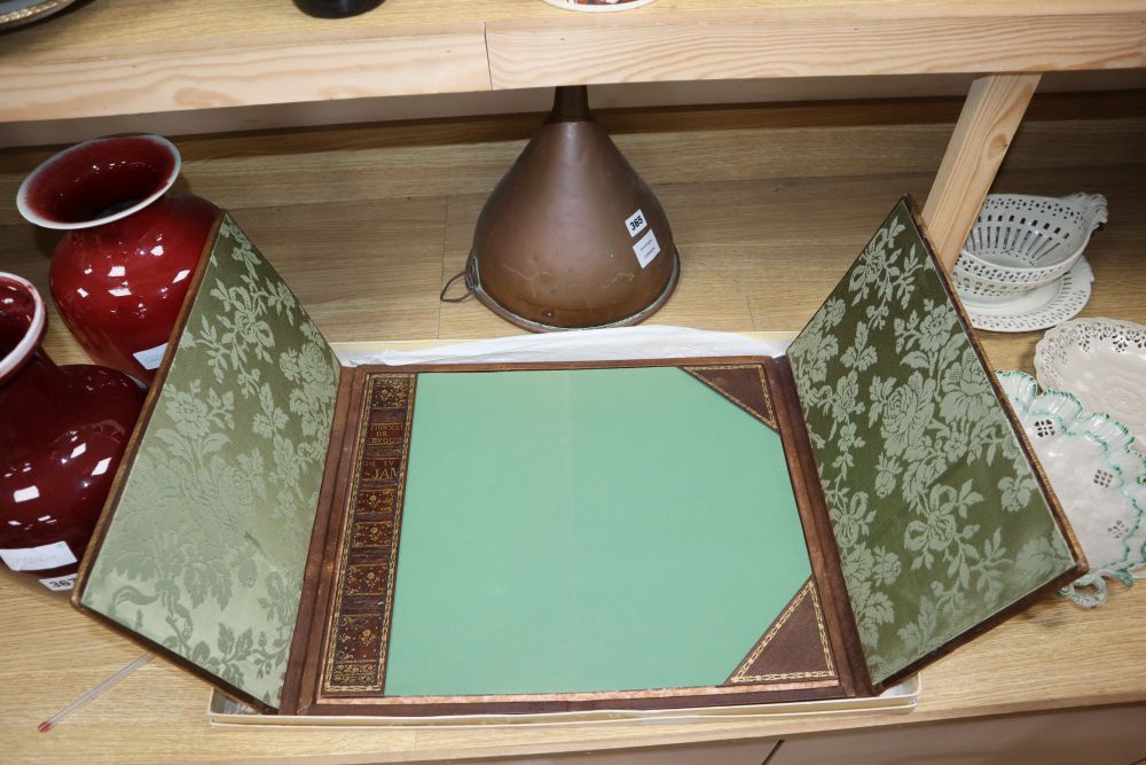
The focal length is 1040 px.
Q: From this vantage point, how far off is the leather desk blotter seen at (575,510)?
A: 96.0cm
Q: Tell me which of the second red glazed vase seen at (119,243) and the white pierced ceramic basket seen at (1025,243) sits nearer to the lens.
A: The second red glazed vase
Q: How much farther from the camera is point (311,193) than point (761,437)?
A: 28.5cm
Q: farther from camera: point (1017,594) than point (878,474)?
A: No
